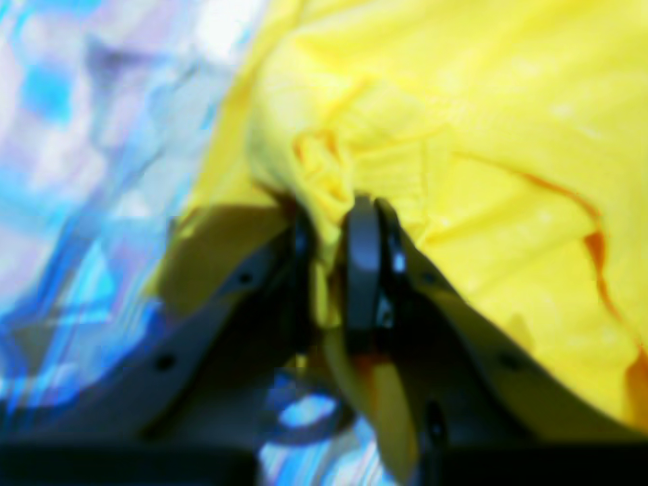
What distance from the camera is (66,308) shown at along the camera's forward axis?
0.119 m

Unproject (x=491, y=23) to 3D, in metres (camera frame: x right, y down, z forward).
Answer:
(0.057, -0.074, 0.121)

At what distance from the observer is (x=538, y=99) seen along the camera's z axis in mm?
129

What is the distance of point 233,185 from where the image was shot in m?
0.117

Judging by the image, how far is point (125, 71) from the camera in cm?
11.0

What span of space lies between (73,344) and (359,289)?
95mm

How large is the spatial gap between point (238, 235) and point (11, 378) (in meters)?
0.084

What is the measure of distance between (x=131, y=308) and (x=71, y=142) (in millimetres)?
53

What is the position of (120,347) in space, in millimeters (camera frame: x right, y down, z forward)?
(-66, 34, 123)

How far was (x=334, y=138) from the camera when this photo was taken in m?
0.119

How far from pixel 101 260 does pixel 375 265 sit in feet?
0.282

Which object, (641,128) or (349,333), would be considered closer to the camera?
(349,333)

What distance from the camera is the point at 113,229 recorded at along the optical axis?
117 millimetres

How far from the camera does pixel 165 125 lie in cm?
11.4

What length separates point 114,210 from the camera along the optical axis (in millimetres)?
116

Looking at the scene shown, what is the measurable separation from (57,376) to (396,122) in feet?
0.453

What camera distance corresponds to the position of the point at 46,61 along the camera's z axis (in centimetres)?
10.8

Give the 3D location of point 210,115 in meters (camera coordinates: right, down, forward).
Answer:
(-0.035, -0.039, 0.115)

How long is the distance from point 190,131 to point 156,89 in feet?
0.048
